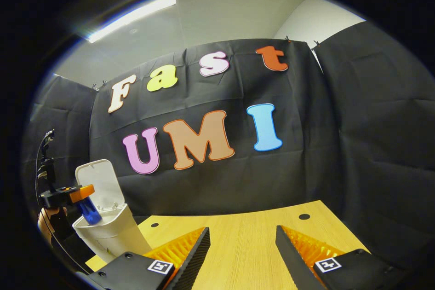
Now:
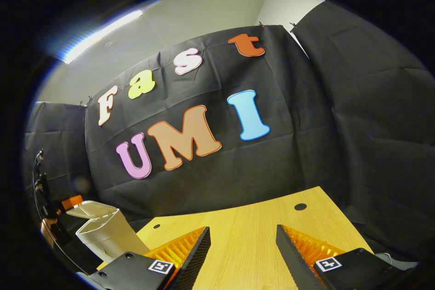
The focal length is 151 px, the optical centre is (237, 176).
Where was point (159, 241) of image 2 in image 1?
[159, 241]
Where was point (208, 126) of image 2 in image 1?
[225, 132]
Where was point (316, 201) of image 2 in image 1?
[318, 213]
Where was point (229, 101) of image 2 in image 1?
[248, 110]
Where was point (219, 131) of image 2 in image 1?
[234, 139]
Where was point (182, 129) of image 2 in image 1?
[199, 131]
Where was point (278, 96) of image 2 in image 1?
[294, 113]
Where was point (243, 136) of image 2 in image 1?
[256, 146]
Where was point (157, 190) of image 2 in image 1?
[159, 188]
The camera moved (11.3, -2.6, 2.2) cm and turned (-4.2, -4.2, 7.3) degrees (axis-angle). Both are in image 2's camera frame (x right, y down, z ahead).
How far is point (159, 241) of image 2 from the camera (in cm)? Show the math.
Match in image 1: (159, 241)
Lens distortion: too large to triangulate
Depth ≈ 63.1 cm
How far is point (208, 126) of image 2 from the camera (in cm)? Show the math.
Match in image 1: (225, 132)
Lens distortion: too large to triangulate
Depth ≈ 79.6 cm
